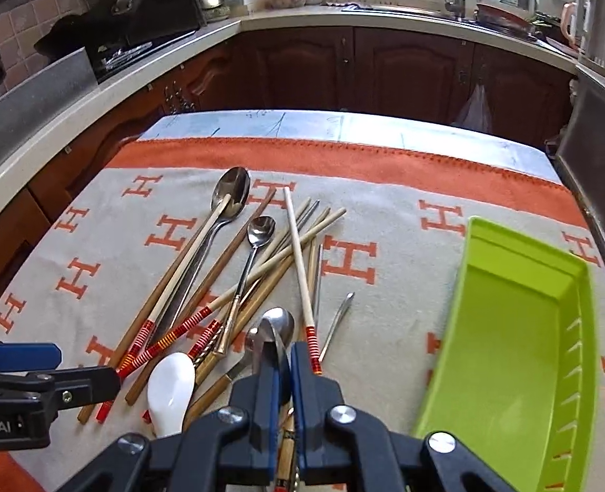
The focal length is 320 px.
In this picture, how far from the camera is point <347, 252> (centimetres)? 26.8 cm
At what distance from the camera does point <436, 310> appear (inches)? 8.8 in
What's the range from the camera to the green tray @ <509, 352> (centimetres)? 19.1 cm
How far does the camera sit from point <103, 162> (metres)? 0.483 m
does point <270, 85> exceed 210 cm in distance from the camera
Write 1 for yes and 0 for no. 0
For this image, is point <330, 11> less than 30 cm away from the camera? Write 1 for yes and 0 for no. 0
